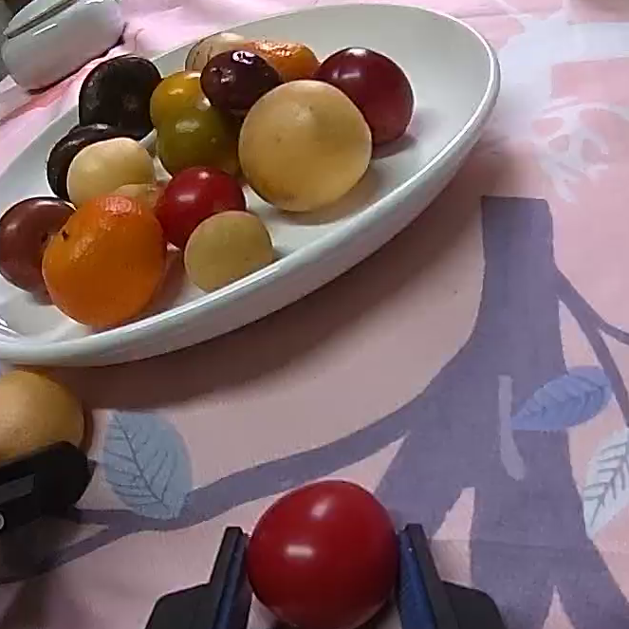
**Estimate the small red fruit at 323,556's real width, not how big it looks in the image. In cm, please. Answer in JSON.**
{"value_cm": 3}

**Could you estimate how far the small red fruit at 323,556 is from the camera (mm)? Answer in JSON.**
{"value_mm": 109}

